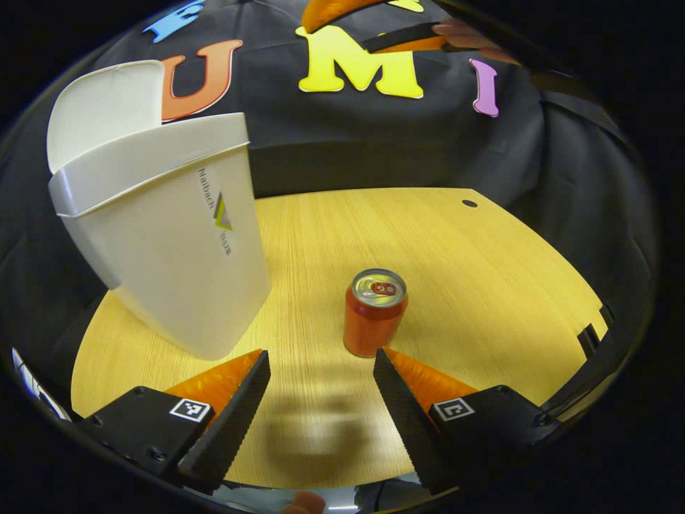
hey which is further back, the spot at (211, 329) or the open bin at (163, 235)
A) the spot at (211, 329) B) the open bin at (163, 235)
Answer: A) the spot at (211, 329)
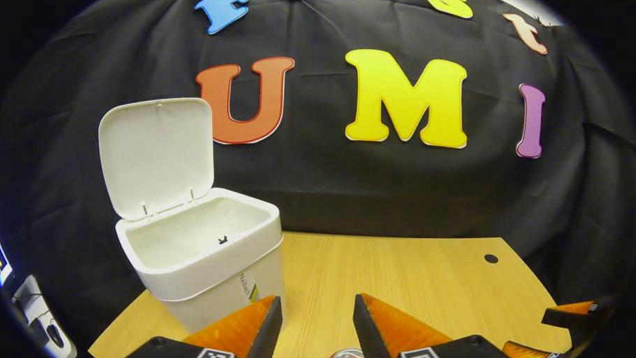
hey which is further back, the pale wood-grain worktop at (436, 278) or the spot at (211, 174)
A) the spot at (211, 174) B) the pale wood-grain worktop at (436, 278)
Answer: B) the pale wood-grain worktop at (436, 278)
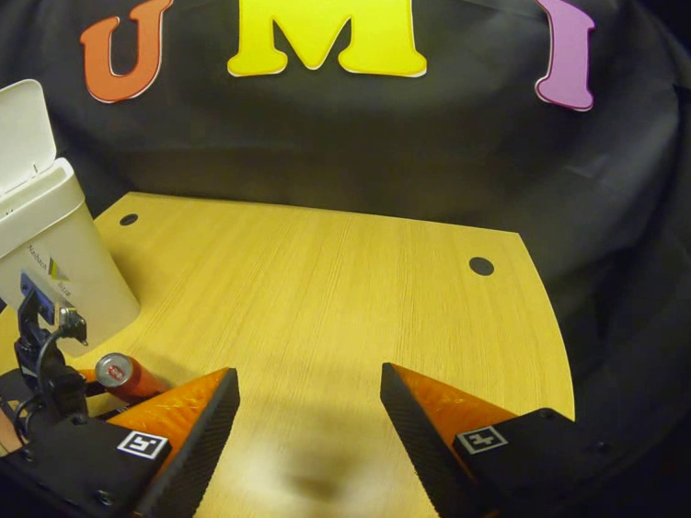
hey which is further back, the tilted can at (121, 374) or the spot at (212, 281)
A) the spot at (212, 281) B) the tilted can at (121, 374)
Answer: A) the spot at (212, 281)
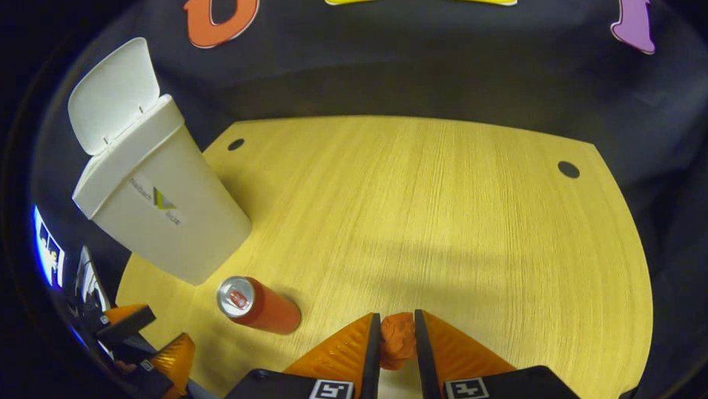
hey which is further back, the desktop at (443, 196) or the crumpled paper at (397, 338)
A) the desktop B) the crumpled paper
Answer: A) the desktop
